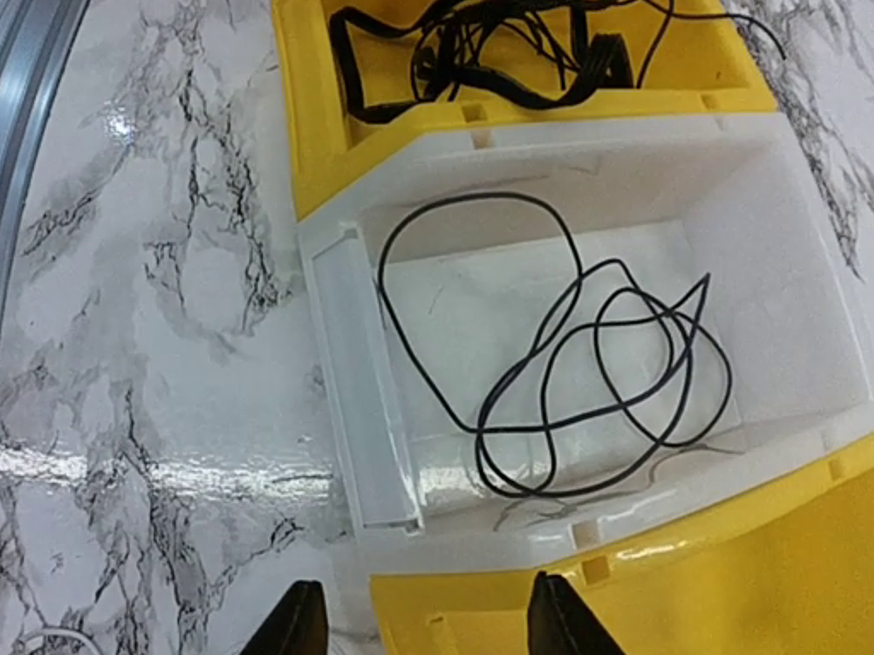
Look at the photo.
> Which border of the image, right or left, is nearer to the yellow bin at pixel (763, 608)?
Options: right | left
right
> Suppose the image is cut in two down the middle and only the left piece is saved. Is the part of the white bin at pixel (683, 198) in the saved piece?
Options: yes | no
no
